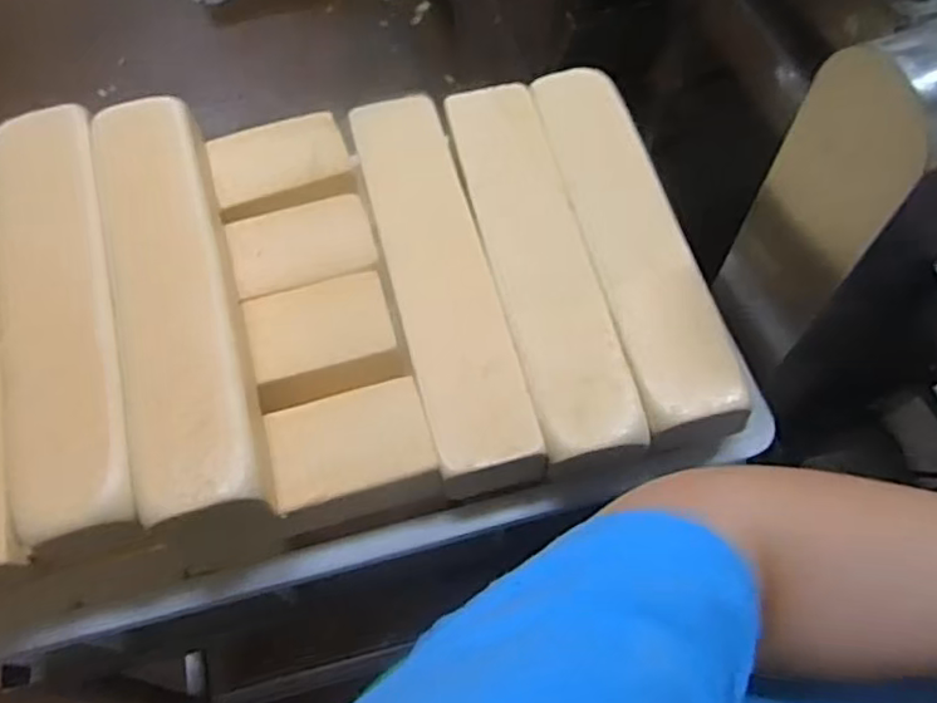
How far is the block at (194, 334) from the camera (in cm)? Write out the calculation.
Edge pixels: (147, 97), (212, 571)
Real span ≈ 35.8 cm
Span in the image = √((212 − 147)² + (571 − 97)²) = 478 px
Focal length ≈ 740 px
Distance from the camera = focal length × real span ÷ span in the image = 740 × 35.8 ÷ 478 = 55.4 cm
